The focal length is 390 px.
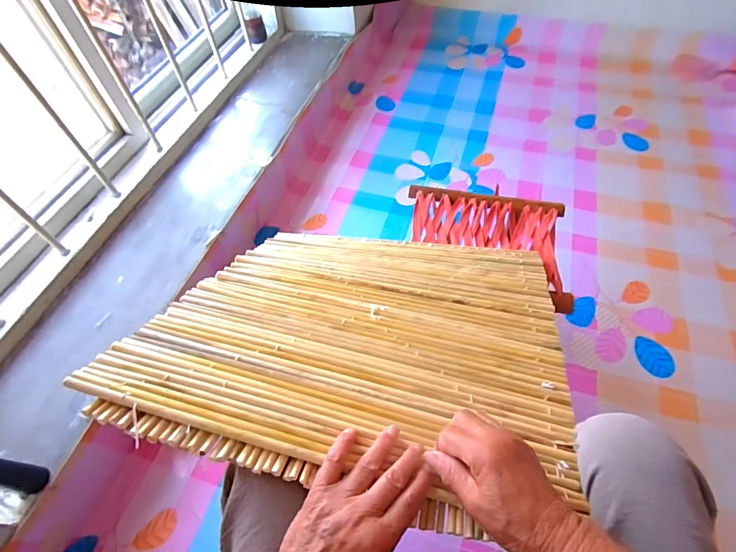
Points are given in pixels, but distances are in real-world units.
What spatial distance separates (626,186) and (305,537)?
113.5 cm

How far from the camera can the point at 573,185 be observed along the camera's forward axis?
3.418 feet

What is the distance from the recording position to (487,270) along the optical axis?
1.959 feet

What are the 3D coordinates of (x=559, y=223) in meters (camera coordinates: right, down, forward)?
(0.485, -0.133, 0.970)

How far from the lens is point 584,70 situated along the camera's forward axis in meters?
1.290

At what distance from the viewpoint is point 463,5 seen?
52.26 inches

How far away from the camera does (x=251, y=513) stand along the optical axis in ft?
1.057

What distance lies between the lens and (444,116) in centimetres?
119.8

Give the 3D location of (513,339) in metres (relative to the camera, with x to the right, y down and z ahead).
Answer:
(0.185, 0.080, 0.490)

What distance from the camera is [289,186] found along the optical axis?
108.4 centimetres

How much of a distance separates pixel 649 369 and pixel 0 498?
3.679 feet

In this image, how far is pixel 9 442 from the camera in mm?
616

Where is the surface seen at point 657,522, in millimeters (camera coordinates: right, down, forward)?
(226, 193, 300)

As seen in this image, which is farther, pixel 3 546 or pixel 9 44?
pixel 9 44

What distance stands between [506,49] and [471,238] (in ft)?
3.442

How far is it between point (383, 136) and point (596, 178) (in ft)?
2.017

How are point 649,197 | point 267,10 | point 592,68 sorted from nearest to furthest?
point 649,197 < point 267,10 < point 592,68

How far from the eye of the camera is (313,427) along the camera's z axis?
13.90 inches

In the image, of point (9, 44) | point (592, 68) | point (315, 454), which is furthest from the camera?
point (592, 68)

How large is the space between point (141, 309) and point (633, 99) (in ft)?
4.860

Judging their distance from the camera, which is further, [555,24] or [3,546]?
[555,24]

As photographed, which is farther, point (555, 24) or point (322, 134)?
point (555, 24)

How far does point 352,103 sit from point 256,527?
1213 mm
